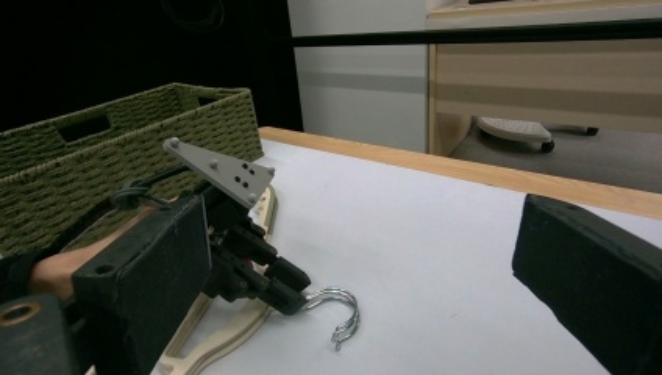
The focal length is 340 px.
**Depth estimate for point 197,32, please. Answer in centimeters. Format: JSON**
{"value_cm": 121.9}

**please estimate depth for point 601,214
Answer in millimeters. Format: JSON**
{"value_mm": 365}

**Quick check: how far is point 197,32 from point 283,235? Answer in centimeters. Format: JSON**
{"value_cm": 110.6}

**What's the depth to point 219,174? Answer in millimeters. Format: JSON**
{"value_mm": 250}

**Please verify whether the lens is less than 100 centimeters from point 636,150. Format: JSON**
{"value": false}

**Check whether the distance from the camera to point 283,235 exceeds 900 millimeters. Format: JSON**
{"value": false}

